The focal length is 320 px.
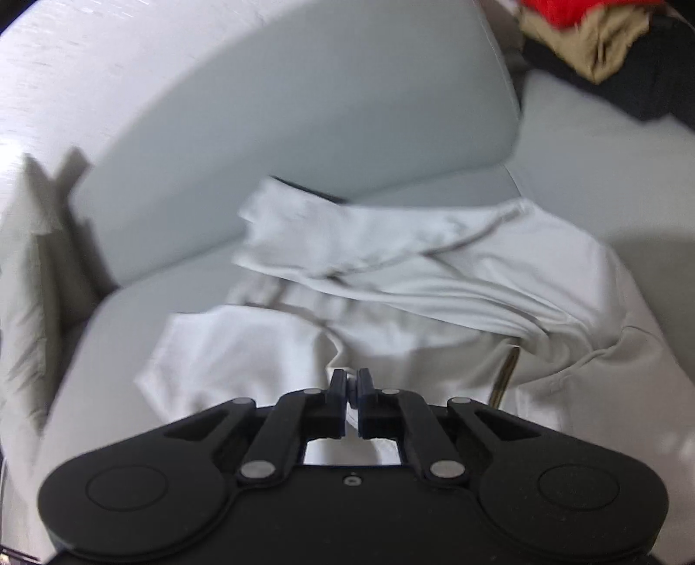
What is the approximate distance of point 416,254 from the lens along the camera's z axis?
258 millimetres

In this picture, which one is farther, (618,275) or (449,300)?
(449,300)

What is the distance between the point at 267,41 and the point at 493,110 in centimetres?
28.8

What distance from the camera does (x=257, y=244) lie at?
36.5 cm

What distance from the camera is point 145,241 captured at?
1.732ft

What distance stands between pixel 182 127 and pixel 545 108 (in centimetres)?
48.3

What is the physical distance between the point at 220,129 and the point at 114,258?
1.473 ft

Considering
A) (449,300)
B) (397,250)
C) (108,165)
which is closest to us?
(449,300)

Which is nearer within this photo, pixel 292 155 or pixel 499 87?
pixel 499 87

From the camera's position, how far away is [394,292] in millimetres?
244

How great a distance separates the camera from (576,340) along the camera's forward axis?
0.170 m

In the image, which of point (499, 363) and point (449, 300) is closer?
point (499, 363)

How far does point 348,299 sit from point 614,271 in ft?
0.650

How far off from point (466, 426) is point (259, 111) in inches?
16.52

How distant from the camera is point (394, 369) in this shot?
20.4 cm

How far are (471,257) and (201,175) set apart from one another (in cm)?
40.1

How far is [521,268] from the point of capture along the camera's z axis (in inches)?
8.62

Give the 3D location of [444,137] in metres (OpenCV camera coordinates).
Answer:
(0.101, -0.183, 0.320)

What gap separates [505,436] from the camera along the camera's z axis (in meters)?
0.072

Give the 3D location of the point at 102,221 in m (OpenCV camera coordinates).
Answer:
(-0.560, -0.178, 0.542)

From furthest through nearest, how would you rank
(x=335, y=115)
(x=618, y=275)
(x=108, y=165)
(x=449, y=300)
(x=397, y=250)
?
(x=108, y=165)
(x=335, y=115)
(x=397, y=250)
(x=449, y=300)
(x=618, y=275)

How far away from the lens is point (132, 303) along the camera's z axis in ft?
1.553

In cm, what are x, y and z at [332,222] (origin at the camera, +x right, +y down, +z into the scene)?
(-2.3, -8.3, 33.3)
